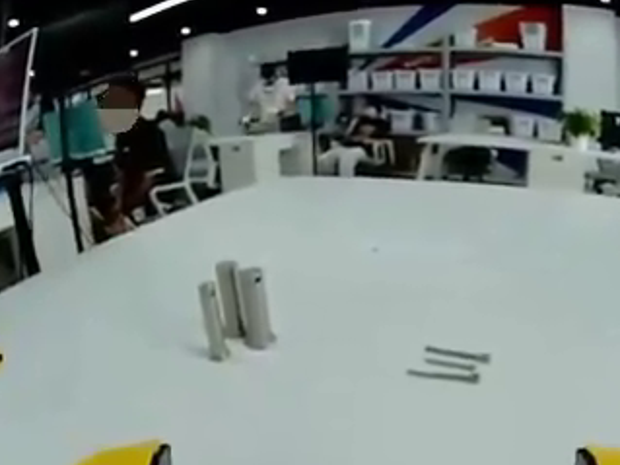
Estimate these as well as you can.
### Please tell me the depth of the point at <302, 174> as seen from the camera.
14.1 feet.

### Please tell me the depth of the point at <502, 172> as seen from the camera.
14.0 feet.

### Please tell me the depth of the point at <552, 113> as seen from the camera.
14.8 feet.

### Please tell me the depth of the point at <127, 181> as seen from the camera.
7.3 feet.

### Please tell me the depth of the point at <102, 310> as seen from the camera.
1.4 feet.

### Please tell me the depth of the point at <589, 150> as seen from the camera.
9.0 feet.

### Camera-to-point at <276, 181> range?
3.8 feet.

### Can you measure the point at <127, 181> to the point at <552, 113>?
16.1 feet.

